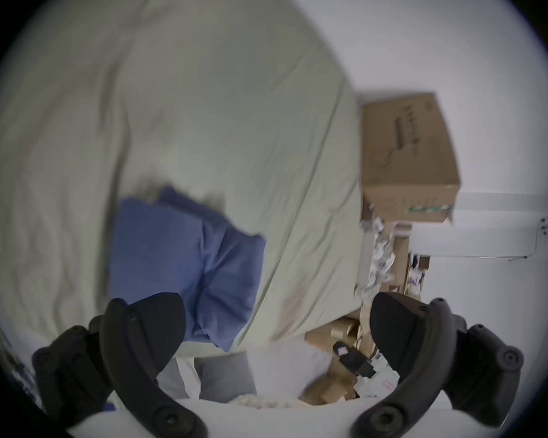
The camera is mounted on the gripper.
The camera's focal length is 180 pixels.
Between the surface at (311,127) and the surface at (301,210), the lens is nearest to the surface at (301,210).
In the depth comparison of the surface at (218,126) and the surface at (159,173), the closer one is the surface at (159,173).
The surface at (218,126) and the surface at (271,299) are 379 millimeters apart.
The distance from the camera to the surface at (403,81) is 581 millimeters.
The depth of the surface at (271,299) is 374 millimeters.
